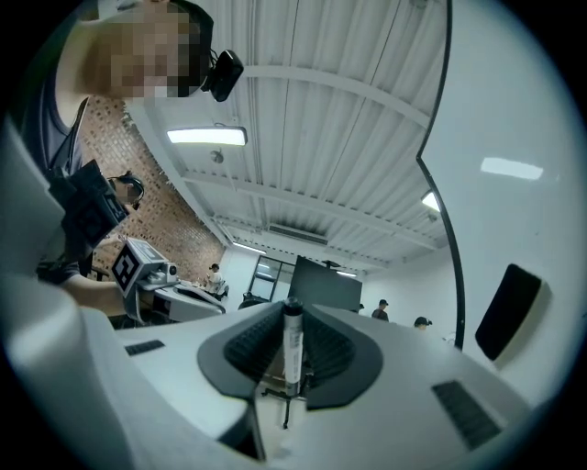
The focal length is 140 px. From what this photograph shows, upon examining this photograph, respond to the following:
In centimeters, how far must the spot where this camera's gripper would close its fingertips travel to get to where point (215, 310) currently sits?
13.7

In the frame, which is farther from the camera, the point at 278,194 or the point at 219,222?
the point at 219,222

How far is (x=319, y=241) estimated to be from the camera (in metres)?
3.162

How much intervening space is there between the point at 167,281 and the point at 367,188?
7.636 ft

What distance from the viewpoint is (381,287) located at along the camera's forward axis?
3.780m

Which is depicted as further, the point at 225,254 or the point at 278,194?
the point at 225,254

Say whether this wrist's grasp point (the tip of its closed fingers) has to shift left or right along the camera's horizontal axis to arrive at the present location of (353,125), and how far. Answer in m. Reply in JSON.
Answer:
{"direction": "right", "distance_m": 0.663}

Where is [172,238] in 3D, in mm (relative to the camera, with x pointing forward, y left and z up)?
(2508, 2663, -137)

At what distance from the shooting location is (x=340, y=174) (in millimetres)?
1847

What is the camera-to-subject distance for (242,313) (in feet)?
0.259

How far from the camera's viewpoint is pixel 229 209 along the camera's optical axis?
340.8cm

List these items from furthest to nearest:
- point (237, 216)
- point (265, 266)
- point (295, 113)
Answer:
point (265, 266) → point (237, 216) → point (295, 113)

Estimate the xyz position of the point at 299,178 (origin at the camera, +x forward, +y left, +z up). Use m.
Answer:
(2.099, -0.103, 0.844)

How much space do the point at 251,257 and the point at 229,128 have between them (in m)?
3.924

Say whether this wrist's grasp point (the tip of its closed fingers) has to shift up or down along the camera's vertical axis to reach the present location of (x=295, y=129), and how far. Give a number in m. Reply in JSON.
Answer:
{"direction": "up", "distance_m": 1.265}

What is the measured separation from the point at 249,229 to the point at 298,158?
2422 millimetres

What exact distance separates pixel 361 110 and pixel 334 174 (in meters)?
0.929

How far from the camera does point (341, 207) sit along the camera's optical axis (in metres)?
2.404

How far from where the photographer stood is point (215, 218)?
11.691 feet

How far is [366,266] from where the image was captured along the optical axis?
14.501 feet

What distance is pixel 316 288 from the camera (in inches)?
54.98

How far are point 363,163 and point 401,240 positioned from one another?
229.5cm

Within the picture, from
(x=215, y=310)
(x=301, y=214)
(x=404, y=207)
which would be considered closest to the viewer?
(x=215, y=310)

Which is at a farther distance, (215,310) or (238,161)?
(238,161)

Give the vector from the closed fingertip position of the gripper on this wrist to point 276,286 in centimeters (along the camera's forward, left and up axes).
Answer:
(409.5, 51.3, -168.7)

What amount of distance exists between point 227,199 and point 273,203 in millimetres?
1184

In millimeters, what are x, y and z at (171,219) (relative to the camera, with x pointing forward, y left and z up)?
(2391, 2572, 259)
